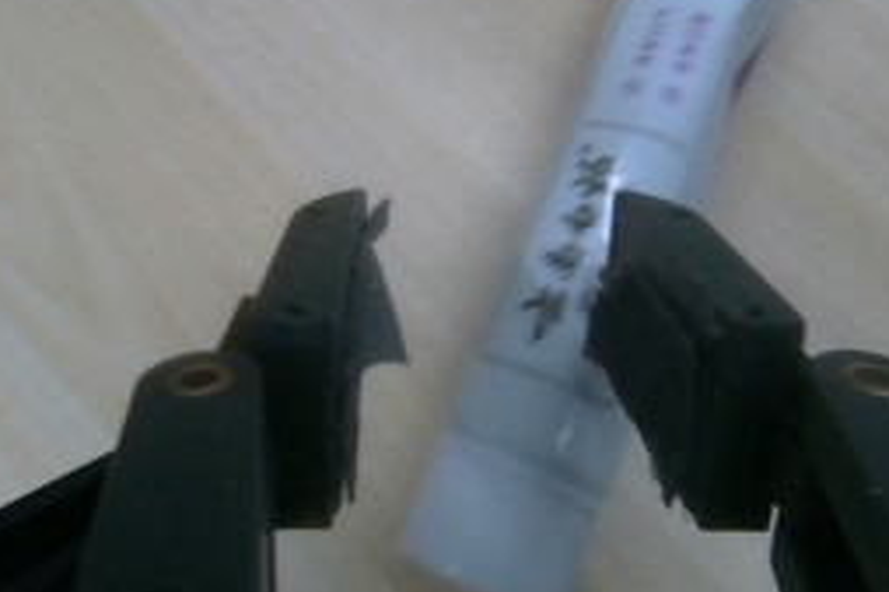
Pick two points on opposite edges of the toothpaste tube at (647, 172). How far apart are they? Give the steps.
Physical size ≈ 2.6 cm
Edge pixels: (569, 141), (699, 193)
Apparent size = sqrt((699 - 569)^2 + (193 - 141)^2) = 140 px
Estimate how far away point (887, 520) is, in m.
0.05
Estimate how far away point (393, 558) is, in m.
0.14
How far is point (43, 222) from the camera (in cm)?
16.0
